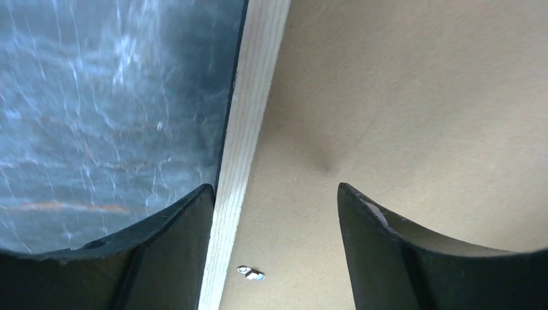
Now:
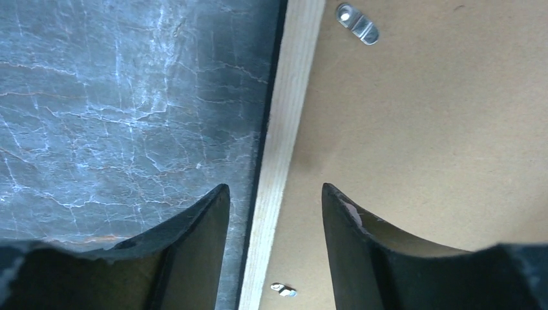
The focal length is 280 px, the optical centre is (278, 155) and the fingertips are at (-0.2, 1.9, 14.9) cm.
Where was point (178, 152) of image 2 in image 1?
[136, 108]
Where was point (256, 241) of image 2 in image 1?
[220, 220]
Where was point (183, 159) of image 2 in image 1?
[142, 116]
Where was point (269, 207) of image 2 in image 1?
[235, 182]
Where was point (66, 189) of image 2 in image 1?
out of view
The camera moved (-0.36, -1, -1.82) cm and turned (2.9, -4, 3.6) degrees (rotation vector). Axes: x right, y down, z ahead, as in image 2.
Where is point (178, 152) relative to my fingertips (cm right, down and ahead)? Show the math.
Match in image 1: (136, 108)
Lens distortion: small
Corrected for the turn = (136, 108) rotated by (-2.9, 4, -3.6) degrees = (158, 132)
Disparity in x = 158 − 178 = -20 px
Pixels from centre = 158 − 278 = -120 px
Depth = (focal length × move right − pixels from centre × move ahead) / disparity = (280 × (-0.36) − (-120) × (-1.82)) / (-20) = (-100.8 − 218.4) / (-20) = -319.2 / (-20) = 16.0 cm
Right of the camera = (x − centre x) × depth / focal length = (178 − 278) × 16.0 / 280 = -5.7 cm
Down from the camera = (y − centre y) × depth / focal length = (152 − 155) × 16.0 / 280 = -0.2 cm
Offset = (right, down, depth) − fingertips = (-5.7, -0.2, 16.0) − (-0.2, 1.9, 14.9) = (-5.5, -2.1, 1.1) cm
Between the fingers? no
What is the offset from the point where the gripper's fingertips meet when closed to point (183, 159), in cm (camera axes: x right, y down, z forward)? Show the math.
Match in image 1: (142, 116)
Lens distortion: small
Corrected for the turn = (142, 116) rotated by (-2.9, 4, -3.6) degrees = (164, 139)
Disparity in y = 139 − 159 = -20 px
Pixels from centre = 139 − 155 = -16 px
Depth = (focal length × move down − pixels from centre × move ahead) / disparity = (280 × (-1) − (-16) × (-1.82)) / (-20) = (-280 − 29.12) / (-20) = -309.12 / (-20) = 15.5 cm
Right of the camera = (x − centre x) × depth / focal length = (183 − 278) × 15.5 / 280 = -5.3 cm
Down from the camera = (y − centre y) × depth / focal length = (159 − 155) × 15.5 / 280 = 0.2 cm
Offset = (right, down, depth) − fingertips = (-5.3, 0.2, 15.5) − (-0.2, 1.9, 14.9) = (-5.1, -1.7, 0.6) cm
Between the fingers? no
